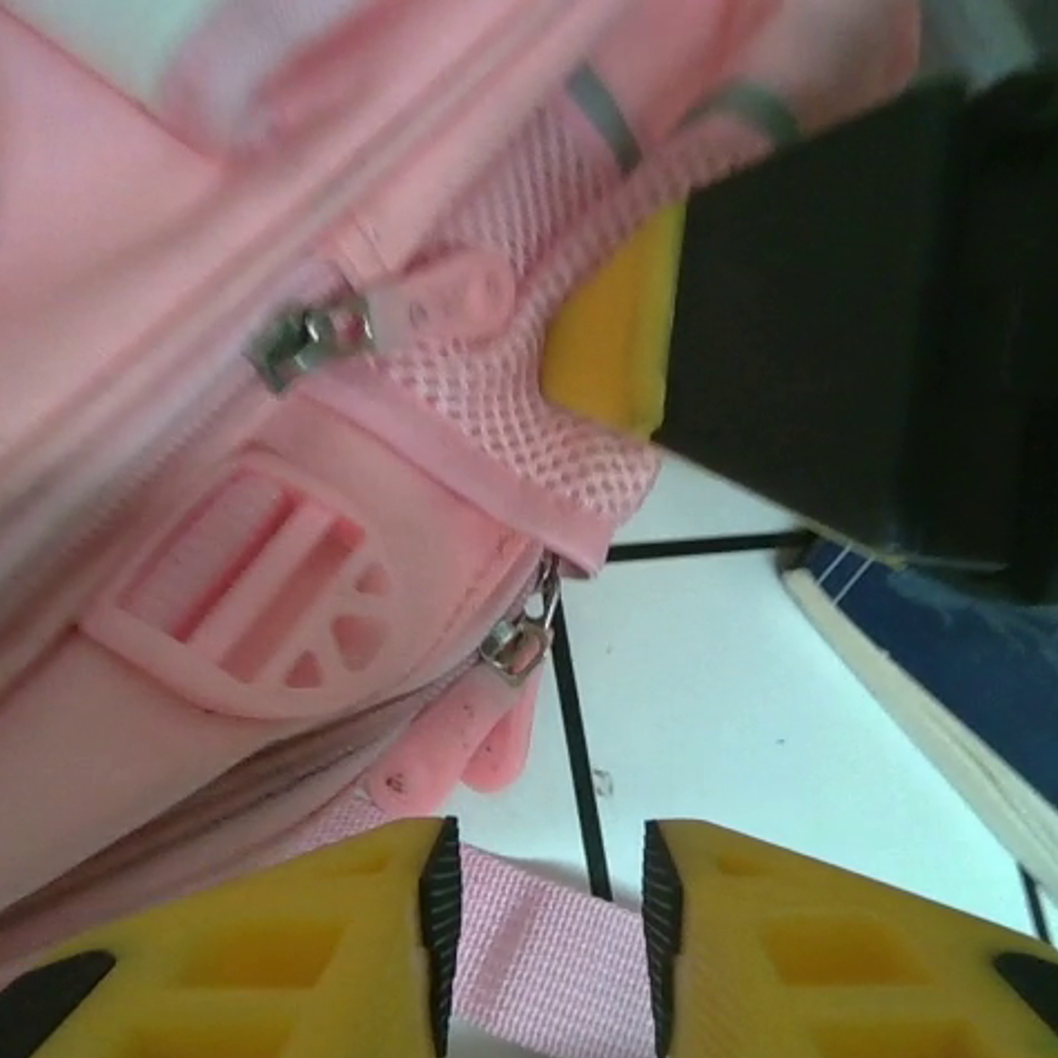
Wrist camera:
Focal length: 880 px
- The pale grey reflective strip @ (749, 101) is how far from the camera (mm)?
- 145mm
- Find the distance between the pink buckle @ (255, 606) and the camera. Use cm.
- 11.9cm
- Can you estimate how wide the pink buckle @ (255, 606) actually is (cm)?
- 3.5cm
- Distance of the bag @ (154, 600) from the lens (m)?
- 0.115m
